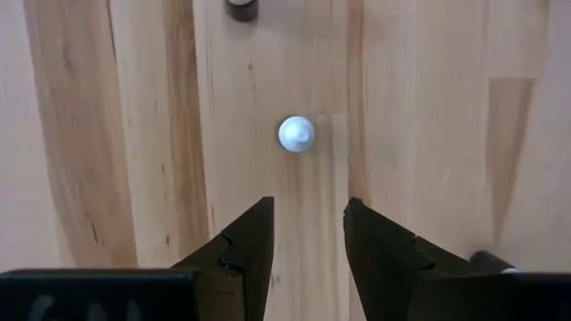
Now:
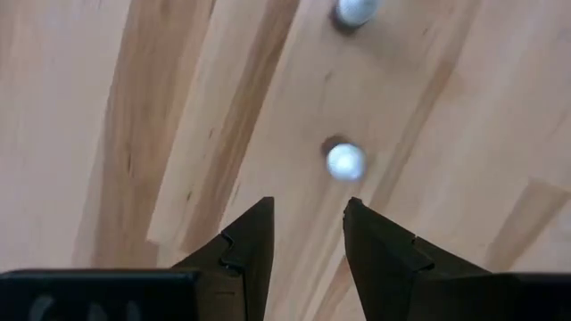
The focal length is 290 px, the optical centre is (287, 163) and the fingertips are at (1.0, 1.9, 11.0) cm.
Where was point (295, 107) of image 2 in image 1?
[233, 105]
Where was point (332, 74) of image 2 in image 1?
[253, 63]
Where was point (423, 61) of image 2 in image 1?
[332, 15]
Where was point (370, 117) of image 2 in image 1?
[308, 85]
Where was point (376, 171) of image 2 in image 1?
[340, 135]
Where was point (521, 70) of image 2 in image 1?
out of view
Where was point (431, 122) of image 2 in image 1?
[368, 68]
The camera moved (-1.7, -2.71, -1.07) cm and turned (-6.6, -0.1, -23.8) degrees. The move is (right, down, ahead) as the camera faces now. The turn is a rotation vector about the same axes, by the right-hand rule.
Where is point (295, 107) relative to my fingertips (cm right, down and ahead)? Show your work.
In image 1: (233, 105)
Lens distortion: small
With the camera's turn undone = (233, 105) rotated by (6.6, 0.1, 23.8) degrees = (268, 53)
Disparity in y = 53 - 107 = -54 px
Pixels from centre = 53 - 163 = -110 px
Depth = (focal length × move down - pixels from centre × move ahead) / disparity = (290 × (-2.71) - (-110) × (-1.07)) / (-54) = (-785.9 - 117.7) / (-54) = -903.6 / (-54) = 16.7 cm
Right of the camera = (x - centre x) × depth / focal length = (295 - 287) × 16.7 / 290 = 0.5 cm
Down from the camera = (y - centre y) × depth / focal length = (107 - 163) × 16.7 / 290 = -3.2 cm
From the fingertips = (right, down, depth) - fingertips = (0.5, -3.2, 16.7) - (1.0, 1.9, 11.0) = (-0.5, -5.1, 5.7) cm
Between the fingers? no
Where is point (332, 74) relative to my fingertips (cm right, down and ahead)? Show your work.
In image 1: (253, 63)
Lens distortion: small
With the camera's turn undone = (253, 63) rotated by (6.6, 0.1, 23.8) degrees = (304, 19)
Disparity in y = 19 - 74 = -55 px
Pixels from centre = 19 - 163 = -144 px
Depth = (focal length × move down - pixels from centre × move ahead) / disparity = (290 × (-2.71) - (-144) × (-1.07)) / (-55) = (-785.9 - 154.08) / (-55) = -939.98 / (-55) = 17.1 cm
Right of the camera = (x - centre x) × depth / focal length = (332 - 287) × 17.1 / 290 = 2.7 cm
Down from the camera = (y - centre y) × depth / focal length = (74 - 163) × 17.1 / 290 = -5.2 cm
From the fingertips = (right, down, depth) - fingertips = (2.7, -5.2, 17.1) - (1.0, 1.9, 11.0) = (1.7, -7.1, 6.1) cm
Between the fingers? no
